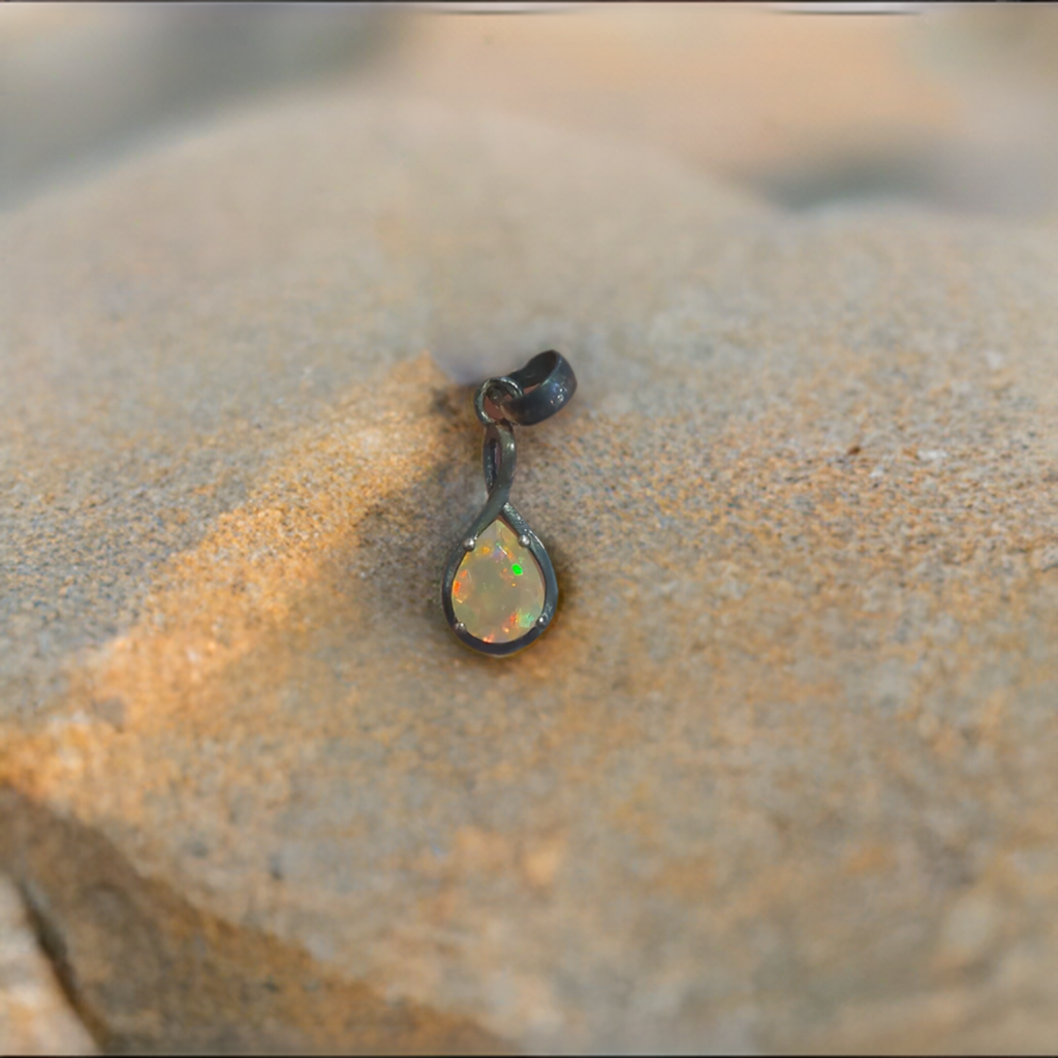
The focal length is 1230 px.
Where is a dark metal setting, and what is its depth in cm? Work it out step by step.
Location: (498, 469)
Edge pixels: (486, 653), (534, 356)
Apparent span = sqrt((534 - 486)^2 + (653 - 356)^2) = 301 px
Real span ≈ 2.4 cm
Distance from the camera = focal length * real span / apparent span = 1230 * 2.4 / 301 = 9.8 cm
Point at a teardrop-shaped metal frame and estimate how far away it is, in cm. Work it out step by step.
Location: (520, 528)
Edge pixels: (498, 423), (500, 655)
Apparent span = sqrt((500 - 498)^2 + (655 - 423)^2) = 232 px
Real span ≈ 1.8 cm
Distance from the camera = focal length * real span / apparent span = 1230 * 1.8 / 232 = 9.5 cm
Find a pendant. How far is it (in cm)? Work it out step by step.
Location: (500, 535)
Edge pixels: (488, 652), (530, 360)
Apparent span = sqrt((530 - 488)^2 + (652 - 360)^2) = 295 px
Real span ≈ 2.2 cm
Distance from the camera = focal length * real span / apparent span = 1230 * 2.2 / 295 = 9.2 cm
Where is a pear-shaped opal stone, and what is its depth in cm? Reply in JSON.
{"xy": [498, 587], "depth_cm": 9.1}
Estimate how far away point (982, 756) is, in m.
0.082
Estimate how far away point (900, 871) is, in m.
0.079
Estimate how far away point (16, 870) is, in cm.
8.1
